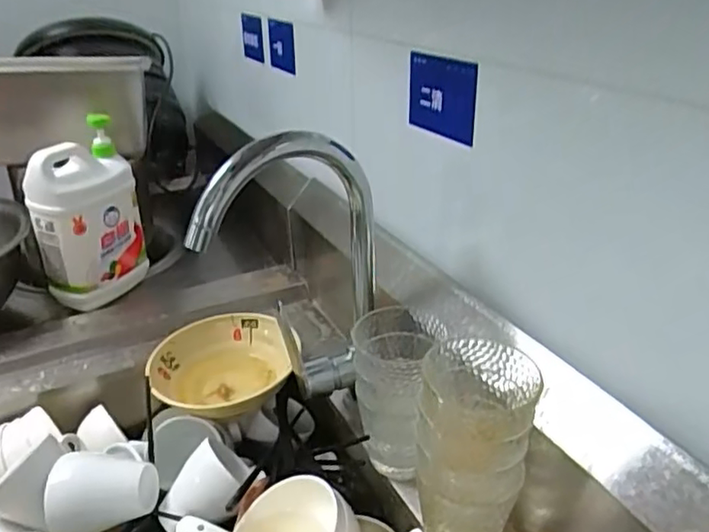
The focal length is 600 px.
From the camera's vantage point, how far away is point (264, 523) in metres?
0.569

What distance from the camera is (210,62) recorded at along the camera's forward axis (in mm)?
1264

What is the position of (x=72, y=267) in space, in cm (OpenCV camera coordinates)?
(-39.6, 0.3, 84.2)

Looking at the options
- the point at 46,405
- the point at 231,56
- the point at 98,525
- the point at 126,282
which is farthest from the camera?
the point at 231,56

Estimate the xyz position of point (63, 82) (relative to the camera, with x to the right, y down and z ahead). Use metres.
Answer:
(-0.408, -0.257, 0.843)

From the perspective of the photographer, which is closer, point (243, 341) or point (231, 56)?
point (243, 341)

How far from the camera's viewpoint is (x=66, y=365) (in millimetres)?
761

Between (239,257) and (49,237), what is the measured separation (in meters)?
0.318

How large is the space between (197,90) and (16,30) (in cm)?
37.8

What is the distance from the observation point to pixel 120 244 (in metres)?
0.884

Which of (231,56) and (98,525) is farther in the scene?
(231,56)

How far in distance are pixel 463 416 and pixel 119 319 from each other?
57.5 centimetres

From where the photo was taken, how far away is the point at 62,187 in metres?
0.800

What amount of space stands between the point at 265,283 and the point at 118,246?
0.221 m

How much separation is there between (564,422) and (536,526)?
1.508ft

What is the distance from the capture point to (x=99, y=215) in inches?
33.13

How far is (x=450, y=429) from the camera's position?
42.7 cm

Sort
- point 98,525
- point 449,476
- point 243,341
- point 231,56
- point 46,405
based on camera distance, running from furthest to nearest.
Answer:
point 231,56
point 243,341
point 46,405
point 98,525
point 449,476

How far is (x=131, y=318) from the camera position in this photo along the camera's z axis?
0.835 m

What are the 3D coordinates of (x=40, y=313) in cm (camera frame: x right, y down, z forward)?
(-49.7, 7.5, 94.8)

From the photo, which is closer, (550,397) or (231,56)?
(550,397)

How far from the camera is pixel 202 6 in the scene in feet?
3.350

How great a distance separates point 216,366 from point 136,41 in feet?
2.625
